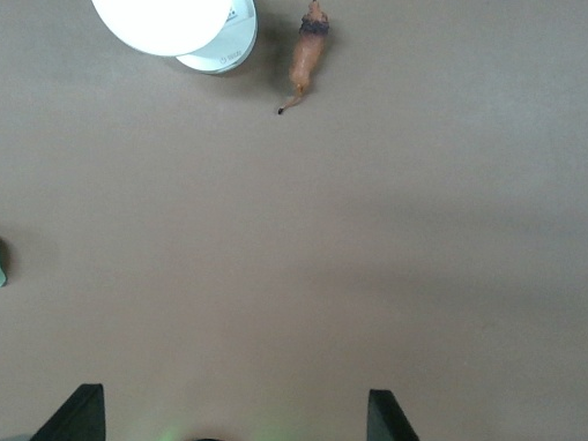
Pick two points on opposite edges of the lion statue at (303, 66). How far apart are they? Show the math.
Real size ≈ 12.3 cm
Edge pixels: (293, 105), (320, 7)
Size in the image = √((320 − 293)² + (105 − 7)²) = 102 px
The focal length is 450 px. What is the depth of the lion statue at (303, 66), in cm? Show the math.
Depth = focal length × real size / size in the image = 450 × 12.3 / 102 = 54.3 cm
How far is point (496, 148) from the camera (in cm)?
59.6
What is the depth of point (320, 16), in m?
0.496
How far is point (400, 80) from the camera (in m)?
0.577
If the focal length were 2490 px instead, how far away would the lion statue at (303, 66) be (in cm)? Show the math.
Depth = focal length × real size / size in the image = 2490 × 12.3 / 102 = 300.3 cm
